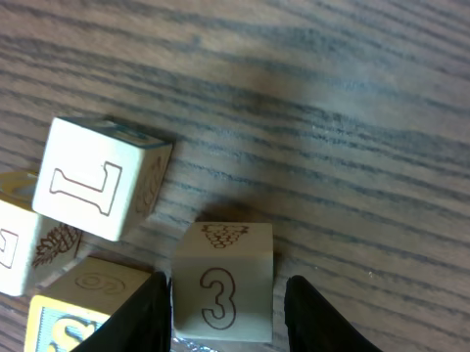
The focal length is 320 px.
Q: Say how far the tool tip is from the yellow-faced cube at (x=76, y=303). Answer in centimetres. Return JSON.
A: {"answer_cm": 5.2}
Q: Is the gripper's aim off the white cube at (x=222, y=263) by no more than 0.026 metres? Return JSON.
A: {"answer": true}
